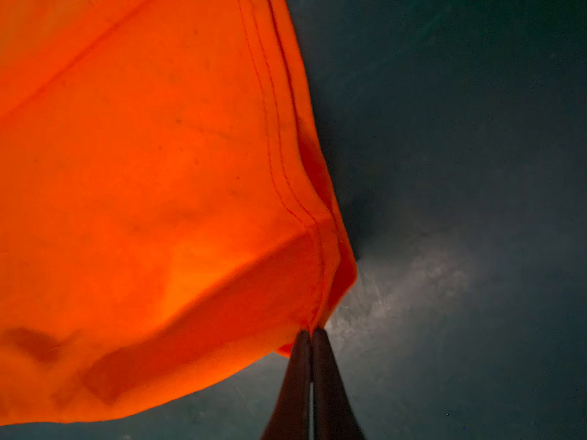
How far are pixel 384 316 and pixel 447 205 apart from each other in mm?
64

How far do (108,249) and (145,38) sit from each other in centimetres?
11.4

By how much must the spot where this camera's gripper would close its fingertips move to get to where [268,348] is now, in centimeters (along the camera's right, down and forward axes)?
(-1.7, 1.9, 4.2)

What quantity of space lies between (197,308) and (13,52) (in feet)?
0.534

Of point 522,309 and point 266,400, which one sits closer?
point 522,309

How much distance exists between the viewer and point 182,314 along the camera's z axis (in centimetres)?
15.8

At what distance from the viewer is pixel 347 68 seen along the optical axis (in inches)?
4.42

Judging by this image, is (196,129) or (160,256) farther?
(160,256)

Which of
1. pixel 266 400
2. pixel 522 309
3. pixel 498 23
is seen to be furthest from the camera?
pixel 266 400

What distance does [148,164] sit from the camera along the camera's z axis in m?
0.139

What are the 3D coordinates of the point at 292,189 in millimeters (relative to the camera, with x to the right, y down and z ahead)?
(0, -15, 125)

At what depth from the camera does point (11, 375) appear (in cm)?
19.7

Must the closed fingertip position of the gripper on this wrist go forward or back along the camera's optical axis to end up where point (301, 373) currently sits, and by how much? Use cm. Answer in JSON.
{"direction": "back", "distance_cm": 2.3}

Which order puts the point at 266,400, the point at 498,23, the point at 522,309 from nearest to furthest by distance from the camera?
the point at 498,23, the point at 522,309, the point at 266,400

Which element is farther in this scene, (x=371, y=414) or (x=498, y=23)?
(x=371, y=414)

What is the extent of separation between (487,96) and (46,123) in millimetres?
232

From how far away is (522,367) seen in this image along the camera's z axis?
0.124 meters

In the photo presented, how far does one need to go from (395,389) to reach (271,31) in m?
0.189

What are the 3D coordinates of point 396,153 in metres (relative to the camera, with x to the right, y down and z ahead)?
(0.050, -0.030, 0.116)

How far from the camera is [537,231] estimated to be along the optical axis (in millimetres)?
109

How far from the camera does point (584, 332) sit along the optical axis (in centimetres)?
11.4

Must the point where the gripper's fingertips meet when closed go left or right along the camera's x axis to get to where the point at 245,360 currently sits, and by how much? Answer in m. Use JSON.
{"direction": "left", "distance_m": 0.030}

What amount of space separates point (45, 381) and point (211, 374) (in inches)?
5.46

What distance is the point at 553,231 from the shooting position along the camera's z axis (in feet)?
0.352

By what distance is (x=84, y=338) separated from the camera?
18.1 cm

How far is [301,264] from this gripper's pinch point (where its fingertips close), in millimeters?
42

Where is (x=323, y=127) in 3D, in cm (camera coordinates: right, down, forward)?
(1.5, -4.3, 12.0)
